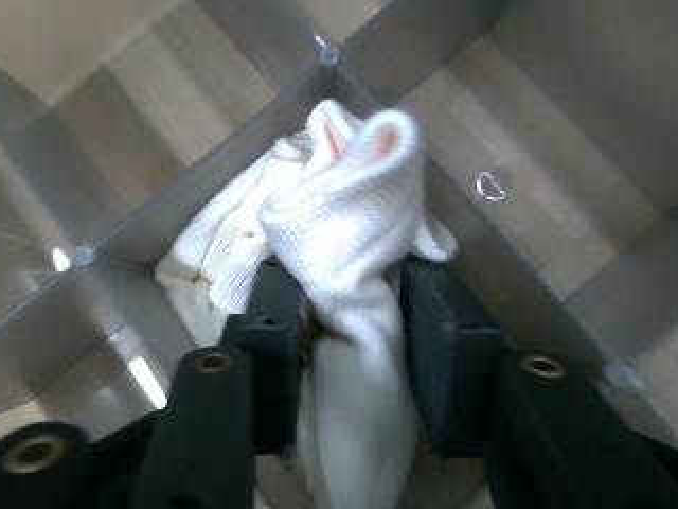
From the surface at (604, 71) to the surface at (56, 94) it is 15.3cm.
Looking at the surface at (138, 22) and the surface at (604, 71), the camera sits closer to the surface at (604, 71).
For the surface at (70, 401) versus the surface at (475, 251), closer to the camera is the surface at (475, 251).
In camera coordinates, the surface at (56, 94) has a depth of 13.6cm.
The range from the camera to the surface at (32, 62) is 12.3cm.
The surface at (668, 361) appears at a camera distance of 12.8cm.
